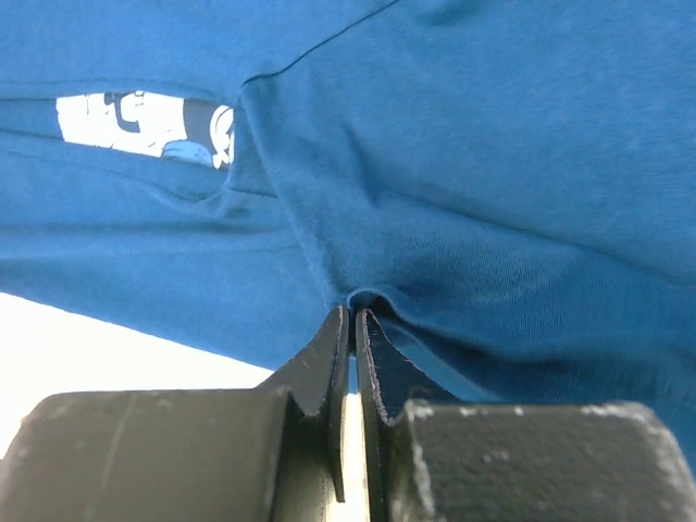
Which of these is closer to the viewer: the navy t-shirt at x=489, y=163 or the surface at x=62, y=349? Going with the navy t-shirt at x=489, y=163.
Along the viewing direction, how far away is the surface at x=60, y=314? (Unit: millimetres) The surface at x=60, y=314 sits about 264 mm away.
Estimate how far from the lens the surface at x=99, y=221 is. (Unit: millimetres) I'd say 221 mm.
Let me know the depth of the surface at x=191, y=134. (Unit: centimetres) It's roughly 18.9 cm from the lens.
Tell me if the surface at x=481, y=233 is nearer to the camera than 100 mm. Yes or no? No
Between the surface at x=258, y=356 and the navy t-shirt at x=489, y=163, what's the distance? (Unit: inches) About 5.3 in apart.
